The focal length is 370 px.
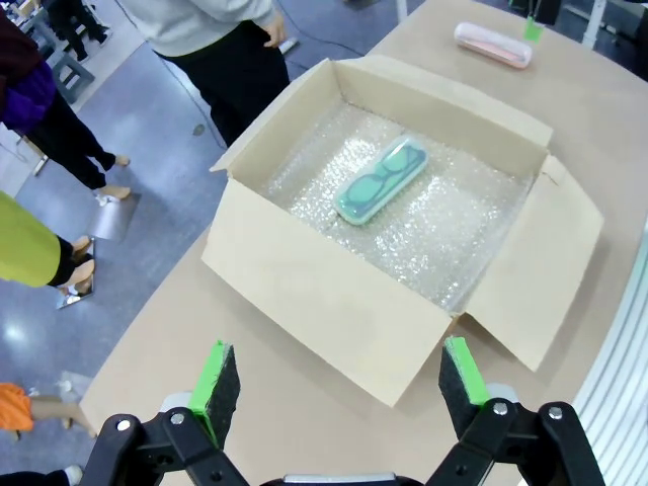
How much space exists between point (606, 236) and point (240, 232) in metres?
0.537

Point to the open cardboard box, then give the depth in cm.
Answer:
(304, 304), 43.2 cm

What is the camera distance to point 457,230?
486 millimetres

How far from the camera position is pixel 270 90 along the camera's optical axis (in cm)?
96.6

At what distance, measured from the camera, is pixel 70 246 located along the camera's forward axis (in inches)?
60.23

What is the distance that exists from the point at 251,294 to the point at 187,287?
0.468 feet

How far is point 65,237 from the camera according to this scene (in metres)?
1.849

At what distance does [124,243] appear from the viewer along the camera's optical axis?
1726 millimetres

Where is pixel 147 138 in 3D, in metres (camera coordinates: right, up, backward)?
(-1.088, 0.680, -2.018)

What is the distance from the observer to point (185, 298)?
539 mm

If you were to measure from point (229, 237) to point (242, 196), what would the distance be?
5.8 centimetres

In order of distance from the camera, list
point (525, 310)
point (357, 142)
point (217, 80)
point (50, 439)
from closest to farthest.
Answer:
point (525, 310), point (357, 142), point (217, 80), point (50, 439)

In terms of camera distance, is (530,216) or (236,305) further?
(236,305)

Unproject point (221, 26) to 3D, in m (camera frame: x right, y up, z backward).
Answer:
(-0.238, 0.514, -0.722)

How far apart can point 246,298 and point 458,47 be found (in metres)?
0.627

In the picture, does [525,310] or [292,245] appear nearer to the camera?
[525,310]

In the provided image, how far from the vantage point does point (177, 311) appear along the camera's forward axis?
0.533 metres

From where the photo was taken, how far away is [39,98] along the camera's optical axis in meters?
1.146
